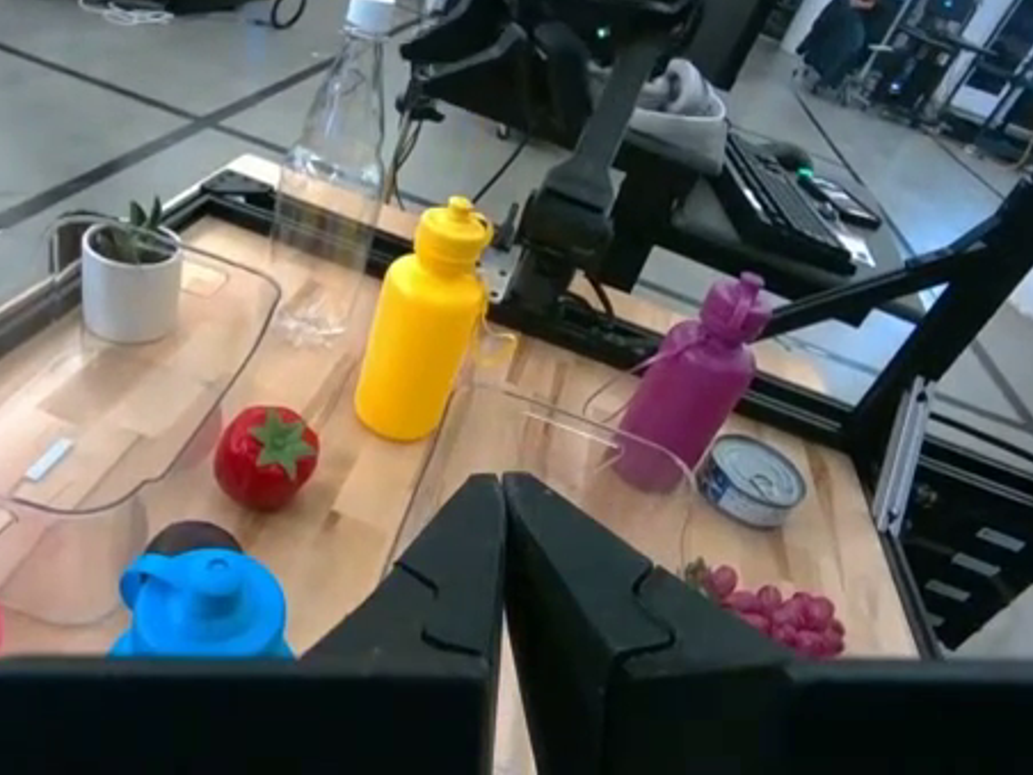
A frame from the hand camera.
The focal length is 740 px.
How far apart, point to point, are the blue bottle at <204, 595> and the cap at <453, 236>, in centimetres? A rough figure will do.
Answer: They're about 33 cm apart.
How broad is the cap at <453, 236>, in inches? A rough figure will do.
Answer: It's about 2 in across.
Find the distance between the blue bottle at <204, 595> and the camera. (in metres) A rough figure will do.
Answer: I'd say 0.22 m.
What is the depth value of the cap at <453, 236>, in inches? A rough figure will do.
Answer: The cap at <453, 236> sits about 20 in away.
